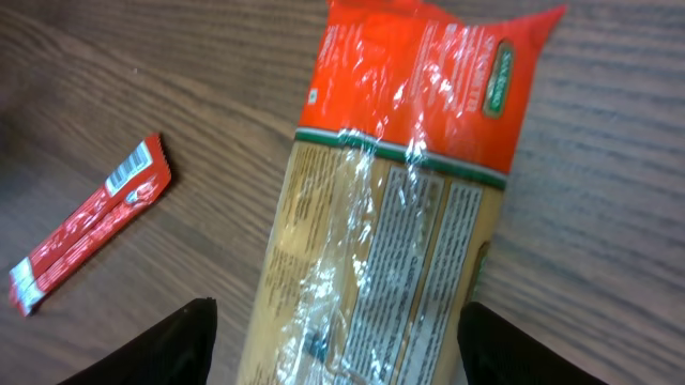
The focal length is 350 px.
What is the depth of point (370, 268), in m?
0.121
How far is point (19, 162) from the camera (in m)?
0.242
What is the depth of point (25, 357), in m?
0.231
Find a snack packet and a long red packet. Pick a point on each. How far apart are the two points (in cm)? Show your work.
Snack packet: pixel (412, 118), depth: about 11.7 cm
Long red packet: pixel (132, 188), depth: about 19.1 cm
Difference in the image plane: about 14.1 cm
Depth difference = 19.1 - 11.7 = 7.4 cm
Distance = sqrt(difference in the image plane^2 + depth difference^2) = sqrt(14.1^2 + 7.4^2) = 15.9 cm
